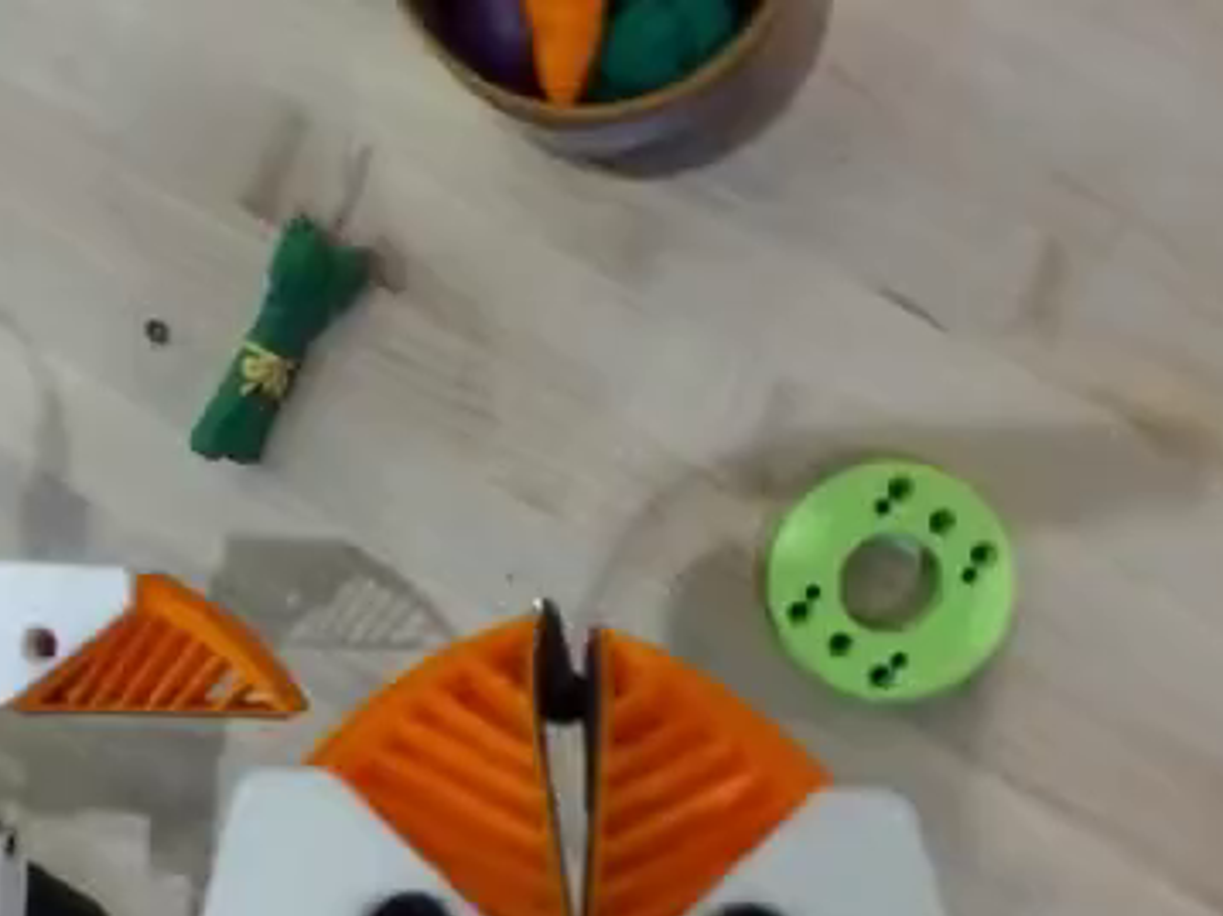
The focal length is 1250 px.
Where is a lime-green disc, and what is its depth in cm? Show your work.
Location: (900, 500)
Edge pixels: (766, 579), (1012, 579)
Apparent size = 1012 - 766 = 246 px
Actual size ≈ 8.8 cm
Distance from the camera = focal length × actual size / apparent size = 1250 × 8.8 / 246 = 44.7 cm
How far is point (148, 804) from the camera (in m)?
0.531
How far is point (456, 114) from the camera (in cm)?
48.9
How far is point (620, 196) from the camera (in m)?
0.482
